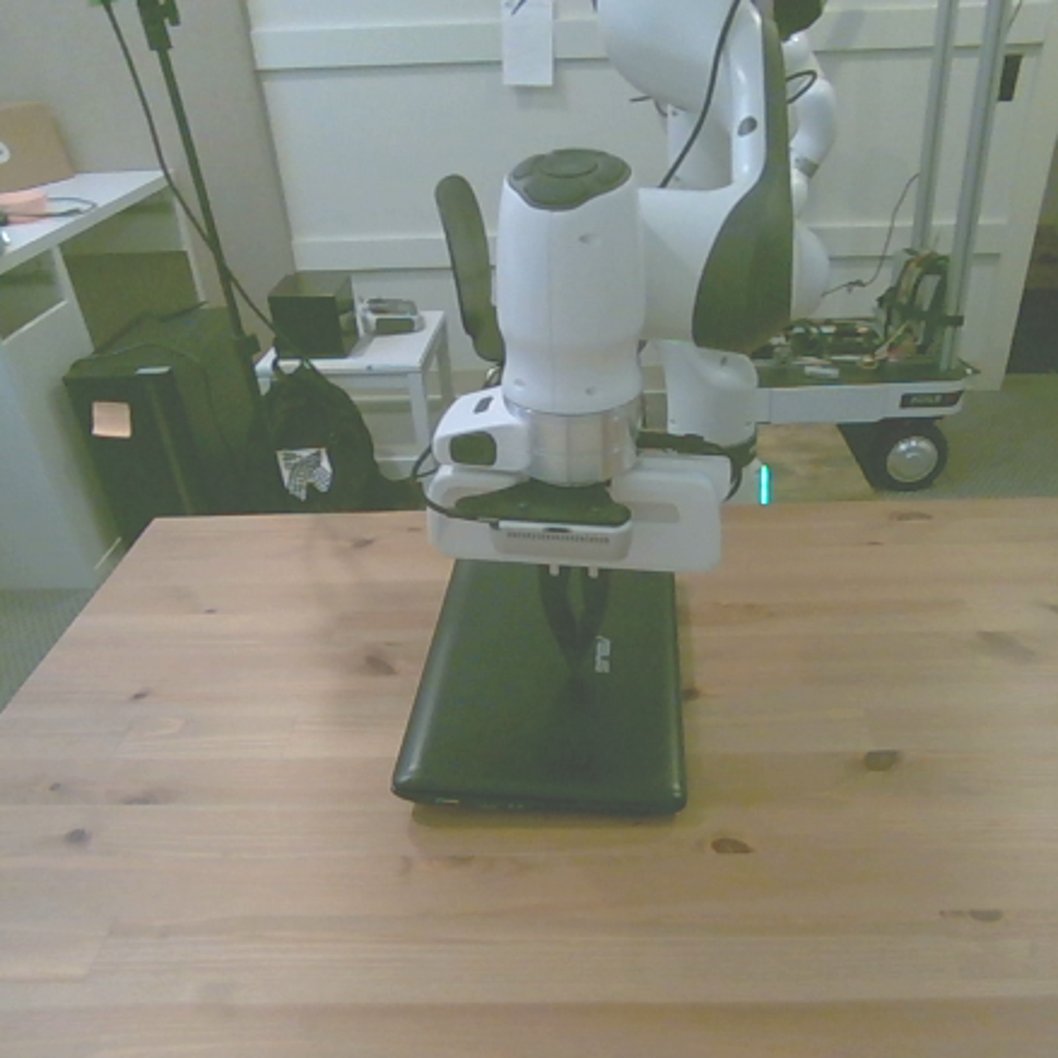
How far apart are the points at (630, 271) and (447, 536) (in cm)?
21.9
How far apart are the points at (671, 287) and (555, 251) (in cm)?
10.2
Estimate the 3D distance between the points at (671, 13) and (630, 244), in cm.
24.4
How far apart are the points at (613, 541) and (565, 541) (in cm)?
3.2
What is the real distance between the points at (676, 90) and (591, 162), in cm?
22.2
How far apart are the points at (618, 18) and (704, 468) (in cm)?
33.9
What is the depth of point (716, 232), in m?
0.566
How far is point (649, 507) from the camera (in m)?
0.611
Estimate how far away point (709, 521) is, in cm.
60.8
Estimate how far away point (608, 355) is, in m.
0.542
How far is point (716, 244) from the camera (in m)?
0.564
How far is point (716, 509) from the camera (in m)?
0.605
